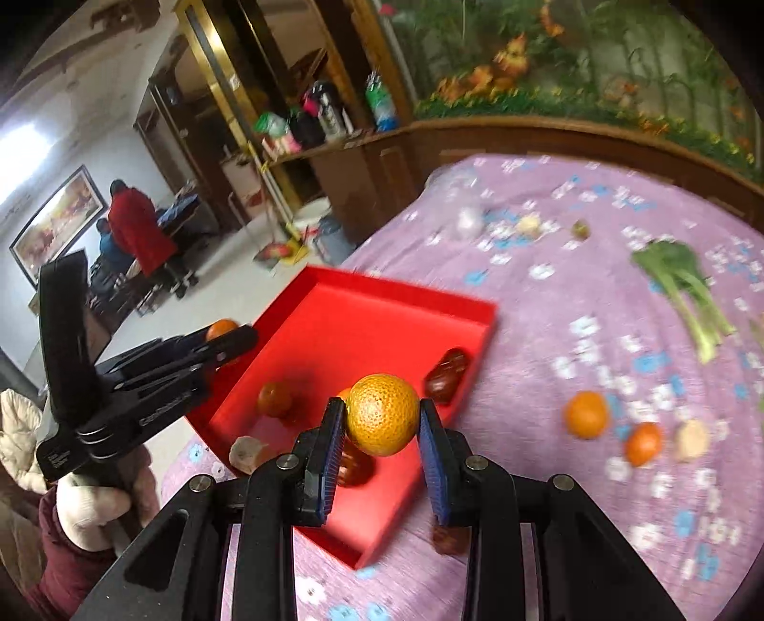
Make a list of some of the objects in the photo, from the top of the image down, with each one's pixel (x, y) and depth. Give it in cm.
1. garlic bulb: [470, 224], 35.4 cm
2. gray trash bin: [330, 241], 162.7 cm
3. red tray: [328, 330], 31.7 cm

